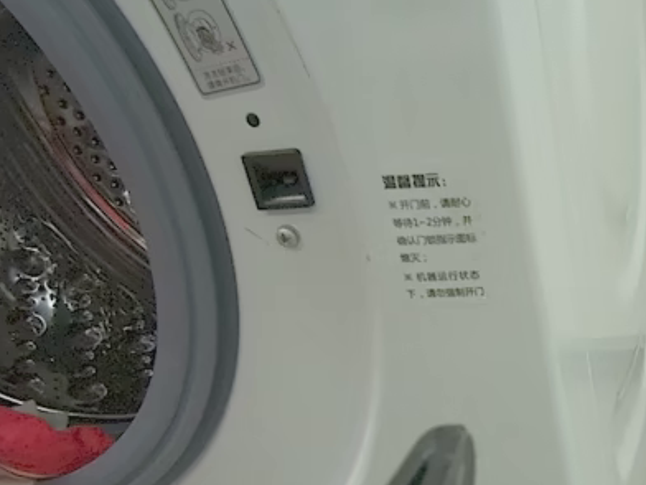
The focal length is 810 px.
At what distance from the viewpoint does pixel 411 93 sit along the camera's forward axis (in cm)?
25.2

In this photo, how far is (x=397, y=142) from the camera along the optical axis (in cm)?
25.9

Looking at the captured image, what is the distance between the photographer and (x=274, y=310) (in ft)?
1.062

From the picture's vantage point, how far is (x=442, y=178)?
0.258 m

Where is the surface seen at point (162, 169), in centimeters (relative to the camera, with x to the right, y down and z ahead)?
(-5.1, -2.3, 31.2)

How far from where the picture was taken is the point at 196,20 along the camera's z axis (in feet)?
0.948

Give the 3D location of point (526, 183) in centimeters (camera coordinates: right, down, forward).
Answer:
(6.0, -1.9, 25.1)

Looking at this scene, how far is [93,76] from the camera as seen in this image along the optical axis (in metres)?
0.307

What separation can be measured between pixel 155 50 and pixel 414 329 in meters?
0.119

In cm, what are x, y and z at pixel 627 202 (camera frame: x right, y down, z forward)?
(16.2, -2.6, 43.3)

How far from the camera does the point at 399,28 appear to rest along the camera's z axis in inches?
9.69

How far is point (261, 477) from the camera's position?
362mm

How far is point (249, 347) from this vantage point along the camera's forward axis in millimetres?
335
